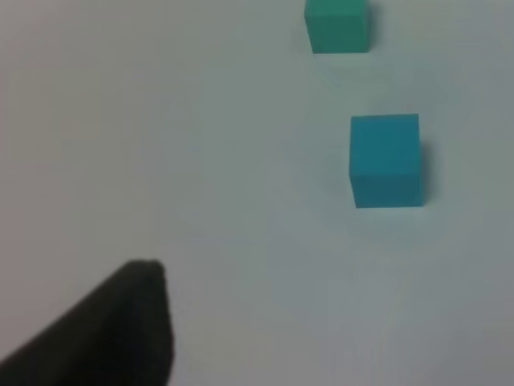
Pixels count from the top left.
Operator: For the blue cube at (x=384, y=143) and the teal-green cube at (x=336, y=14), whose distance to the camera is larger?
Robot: The teal-green cube.
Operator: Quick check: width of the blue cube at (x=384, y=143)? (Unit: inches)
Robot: 1.5 in.
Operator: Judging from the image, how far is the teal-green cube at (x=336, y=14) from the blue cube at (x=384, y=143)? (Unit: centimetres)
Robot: 10.8 cm.
